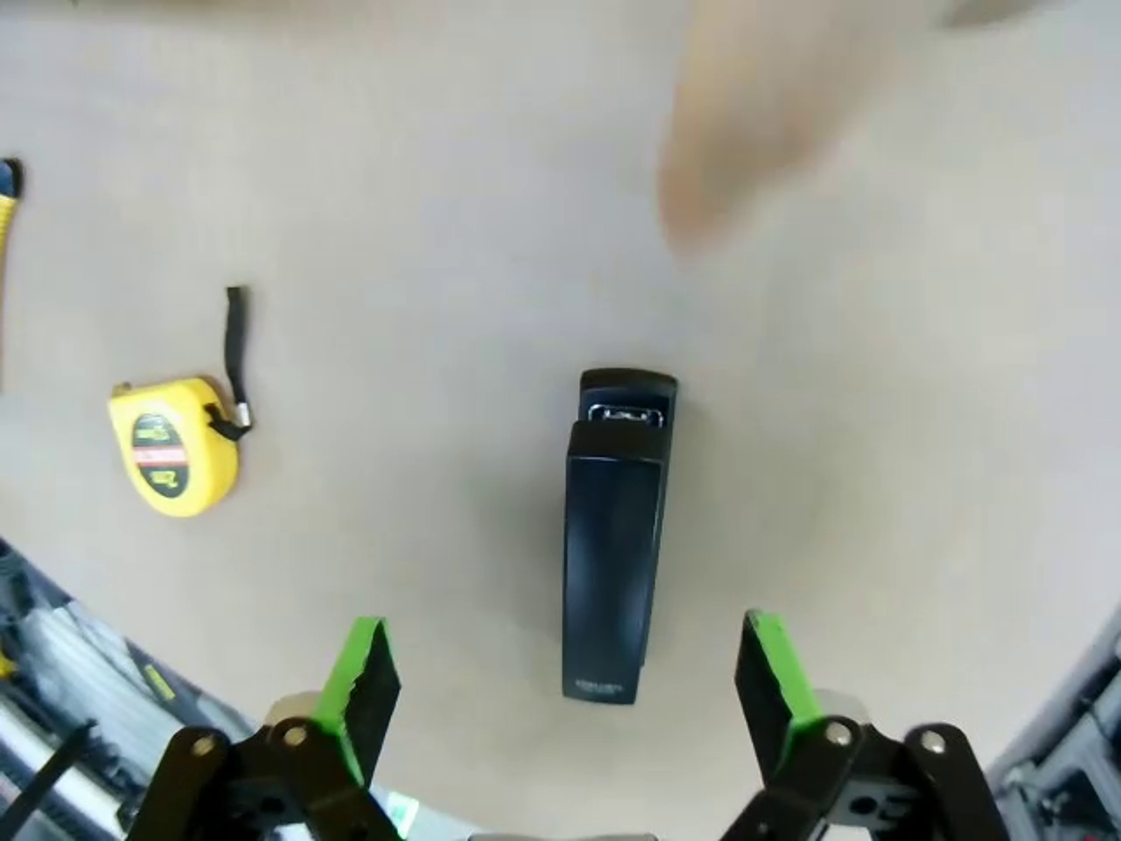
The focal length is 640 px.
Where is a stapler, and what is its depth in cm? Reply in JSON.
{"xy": [620, 438], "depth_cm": 17.5}
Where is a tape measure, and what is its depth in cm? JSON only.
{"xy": [177, 438], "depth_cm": 22.9}
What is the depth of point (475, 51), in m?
0.19
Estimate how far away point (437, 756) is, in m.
0.29
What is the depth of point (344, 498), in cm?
24.9
